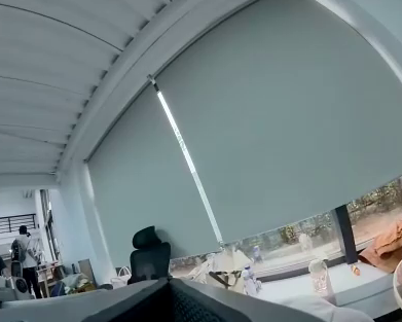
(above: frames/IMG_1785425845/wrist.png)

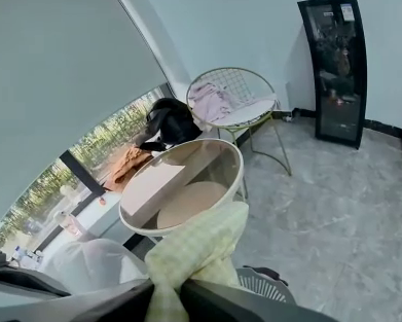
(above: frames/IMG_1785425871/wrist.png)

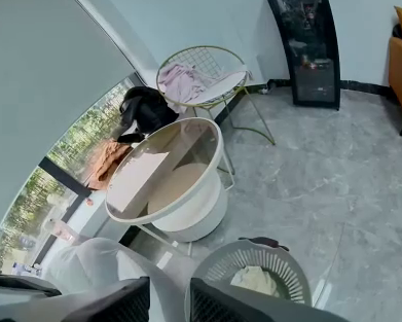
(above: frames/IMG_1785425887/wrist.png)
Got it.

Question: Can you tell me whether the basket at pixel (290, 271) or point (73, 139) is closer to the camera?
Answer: the basket at pixel (290, 271)

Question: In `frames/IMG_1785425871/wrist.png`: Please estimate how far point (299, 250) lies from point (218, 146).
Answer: 0.66 m

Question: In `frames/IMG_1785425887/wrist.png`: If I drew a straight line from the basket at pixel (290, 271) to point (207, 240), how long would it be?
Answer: 0.47 m

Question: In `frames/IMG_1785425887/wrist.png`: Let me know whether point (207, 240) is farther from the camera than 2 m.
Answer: no

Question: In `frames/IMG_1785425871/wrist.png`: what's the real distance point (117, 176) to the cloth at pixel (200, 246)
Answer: 0.95 m

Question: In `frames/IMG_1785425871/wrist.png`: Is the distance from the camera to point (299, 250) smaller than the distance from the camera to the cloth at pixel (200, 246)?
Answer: no

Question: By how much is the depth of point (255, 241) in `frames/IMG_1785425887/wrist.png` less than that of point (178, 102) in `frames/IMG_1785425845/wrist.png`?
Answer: 1.03 m

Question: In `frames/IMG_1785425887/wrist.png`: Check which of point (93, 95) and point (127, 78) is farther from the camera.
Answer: point (127, 78)

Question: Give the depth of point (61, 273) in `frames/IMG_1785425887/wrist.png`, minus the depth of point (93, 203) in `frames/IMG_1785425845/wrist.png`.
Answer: -1.54 m

